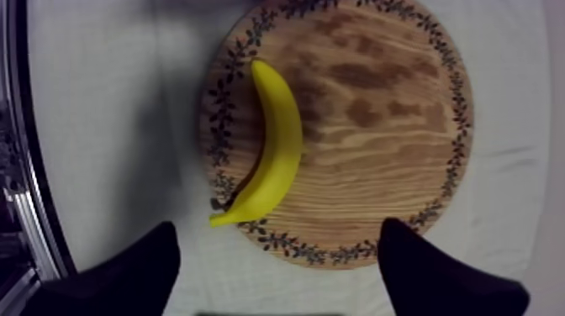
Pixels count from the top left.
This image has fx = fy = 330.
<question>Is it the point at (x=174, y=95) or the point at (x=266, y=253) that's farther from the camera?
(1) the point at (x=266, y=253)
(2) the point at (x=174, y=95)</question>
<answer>1</answer>
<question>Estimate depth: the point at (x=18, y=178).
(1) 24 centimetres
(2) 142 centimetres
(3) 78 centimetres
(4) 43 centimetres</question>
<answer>1</answer>
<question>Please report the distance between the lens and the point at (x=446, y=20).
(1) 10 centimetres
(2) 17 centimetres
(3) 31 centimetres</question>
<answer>3</answer>
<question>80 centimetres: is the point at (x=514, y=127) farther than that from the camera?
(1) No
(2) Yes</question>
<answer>1</answer>
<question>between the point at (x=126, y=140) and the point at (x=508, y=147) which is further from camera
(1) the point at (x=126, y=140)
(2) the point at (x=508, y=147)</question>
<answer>2</answer>
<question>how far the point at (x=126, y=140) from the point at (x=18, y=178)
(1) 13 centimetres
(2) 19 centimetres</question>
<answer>1</answer>
